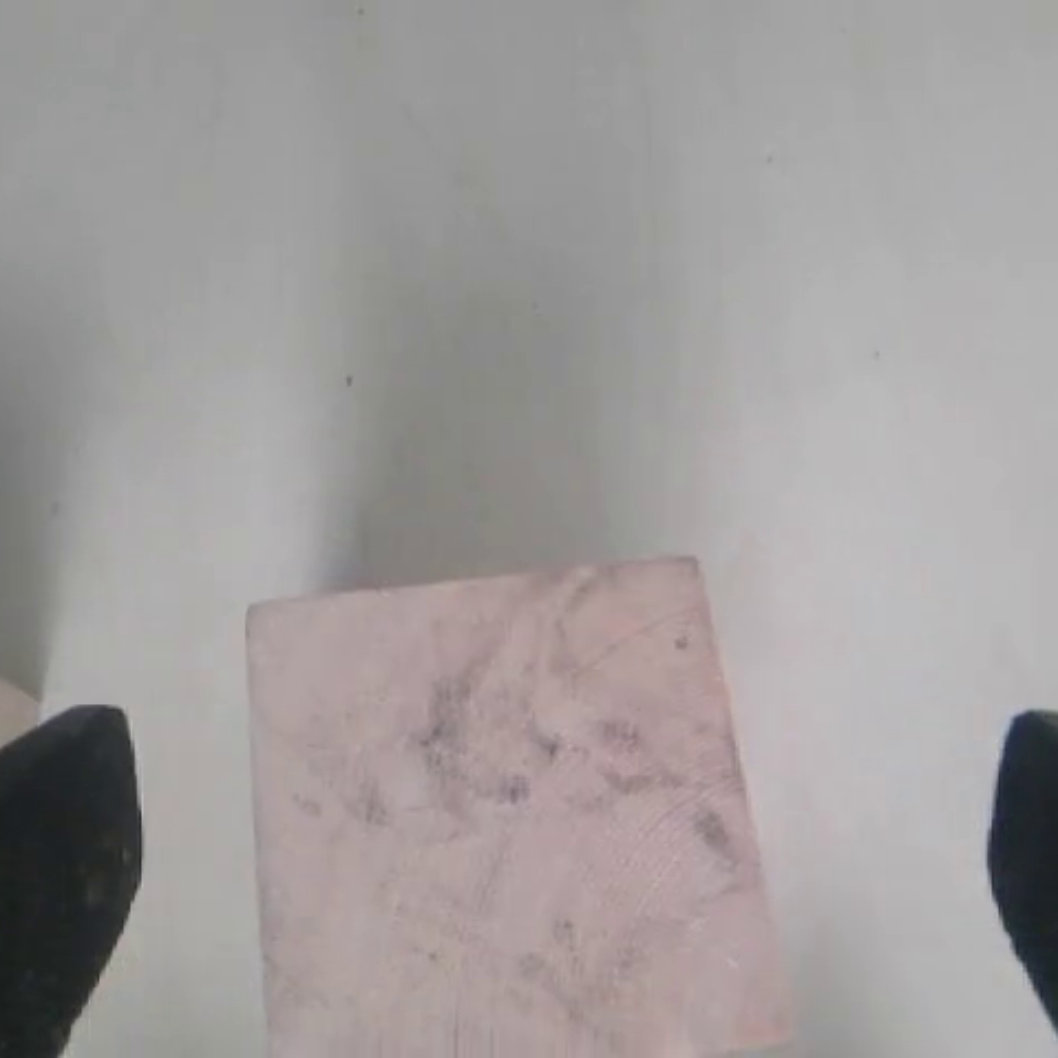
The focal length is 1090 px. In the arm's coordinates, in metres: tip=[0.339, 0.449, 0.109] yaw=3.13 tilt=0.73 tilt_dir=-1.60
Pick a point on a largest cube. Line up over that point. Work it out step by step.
Largest cube: pixel (511, 805)
Going straight down, the gripper lands at: (544, 818)
Error right in the picture ≈ -0.005 m
Error up in the picture ≈ 0.002 m
Picture right, in the arm's axes = (cos(yaw), sin(yaw)) = (cos(3.13), sin(3.13)) = (-1.000, 0.012)
Picture up, in the arm's axes = (-sin(yaw), cos(yaw)) = (-0.012, -1.000)
Move = error right × picture right + error up × picture up = -0.005 × (-1.000, 0.012) + 0.002 × (-0.012, -1.000) = (0.005, -0.002) m
Goal = tip + move = (0.339, 0.449) + (0.005, -0.002) = (0.344, 0.447) m
Length of the move = √(0.005² + (-0.002)²) = 0.005 m
Lined up before moving (within 0.02 m)? 0.005 < 0.02, so yes
